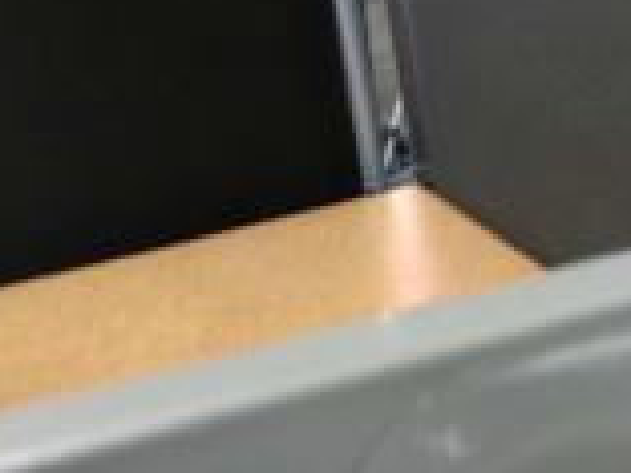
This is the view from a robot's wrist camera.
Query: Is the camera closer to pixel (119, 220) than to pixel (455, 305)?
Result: Nope.
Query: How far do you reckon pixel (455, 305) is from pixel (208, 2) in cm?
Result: 61 centimetres.
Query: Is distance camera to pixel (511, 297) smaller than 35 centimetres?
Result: Yep.
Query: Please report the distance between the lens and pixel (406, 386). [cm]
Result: 17 centimetres.
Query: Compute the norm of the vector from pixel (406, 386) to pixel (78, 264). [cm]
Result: 62 centimetres.
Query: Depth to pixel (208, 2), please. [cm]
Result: 76 centimetres.
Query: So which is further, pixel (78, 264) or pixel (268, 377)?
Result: Pixel (78, 264).
